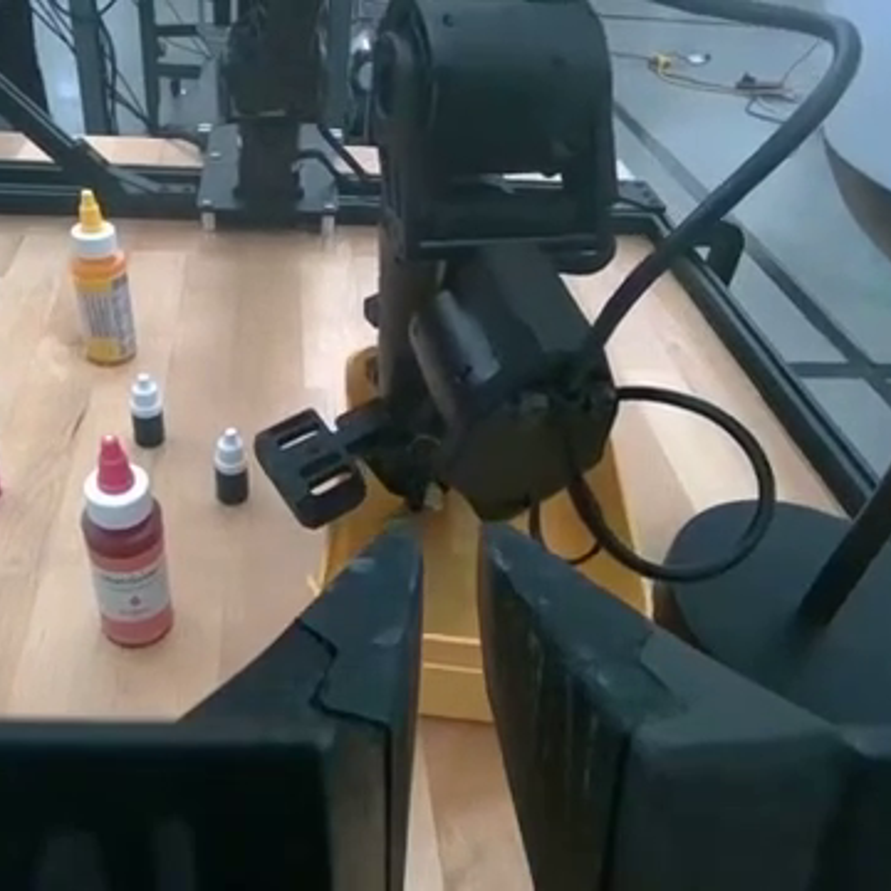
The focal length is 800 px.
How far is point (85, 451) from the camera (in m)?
0.492
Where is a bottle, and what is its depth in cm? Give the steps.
Position in the image: (124, 530)
Edge pixels: (86, 545), (162, 536)
Span in pixels = sqrt((162 - 86)**2 + (545 - 536)**2) = 77 px
Actual span ~ 3.2 cm
Depth = focal length * actual span / span in pixels = 800 * 3.2 / 77 = 33.2 cm
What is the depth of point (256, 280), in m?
0.660
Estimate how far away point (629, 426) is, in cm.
55.1
